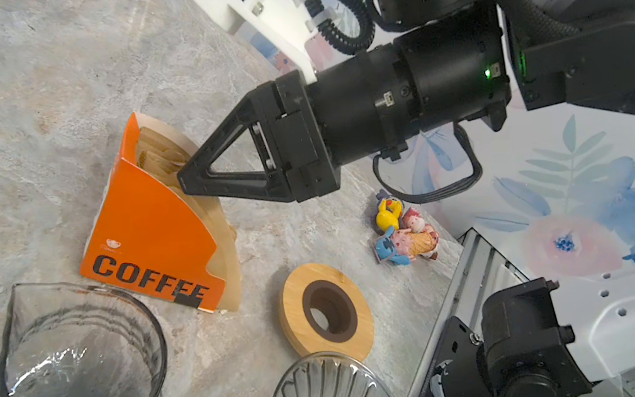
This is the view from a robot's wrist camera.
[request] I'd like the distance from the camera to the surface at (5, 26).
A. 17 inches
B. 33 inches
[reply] A. 17 inches
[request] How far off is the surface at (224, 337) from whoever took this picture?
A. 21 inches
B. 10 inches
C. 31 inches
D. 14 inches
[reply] D. 14 inches
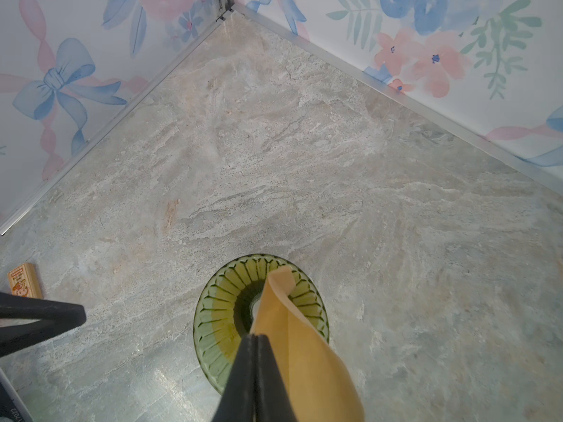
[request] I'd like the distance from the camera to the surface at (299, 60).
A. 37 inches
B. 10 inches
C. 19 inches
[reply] C. 19 inches
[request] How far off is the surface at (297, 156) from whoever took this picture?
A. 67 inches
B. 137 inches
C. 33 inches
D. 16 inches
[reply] D. 16 inches
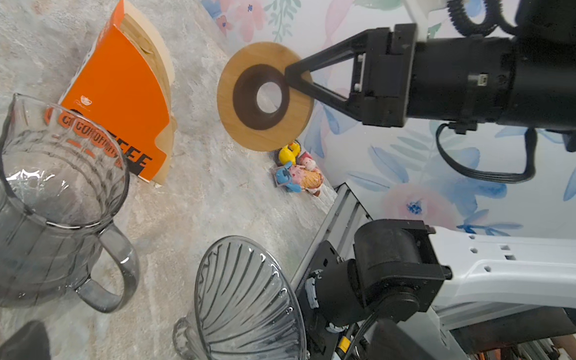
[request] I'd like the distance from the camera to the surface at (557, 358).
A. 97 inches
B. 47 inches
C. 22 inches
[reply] B. 47 inches
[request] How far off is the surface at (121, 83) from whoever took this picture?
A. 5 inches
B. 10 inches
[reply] B. 10 inches
